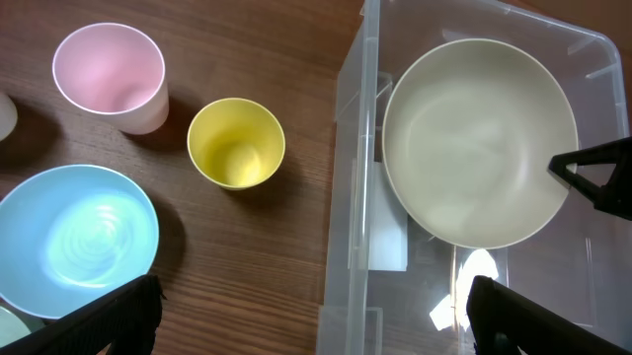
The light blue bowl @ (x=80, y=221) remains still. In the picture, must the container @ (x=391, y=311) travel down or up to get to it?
up
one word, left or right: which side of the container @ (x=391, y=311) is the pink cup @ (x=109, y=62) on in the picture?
left
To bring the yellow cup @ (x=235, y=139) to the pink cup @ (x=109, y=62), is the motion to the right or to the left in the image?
left
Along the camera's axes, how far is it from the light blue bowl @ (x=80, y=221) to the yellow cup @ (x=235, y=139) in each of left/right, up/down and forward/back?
131 millimeters right, 79 millimeters up and 41 millimeters forward
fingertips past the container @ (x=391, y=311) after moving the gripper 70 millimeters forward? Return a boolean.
false
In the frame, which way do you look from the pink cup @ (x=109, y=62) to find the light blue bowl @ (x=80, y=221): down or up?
down
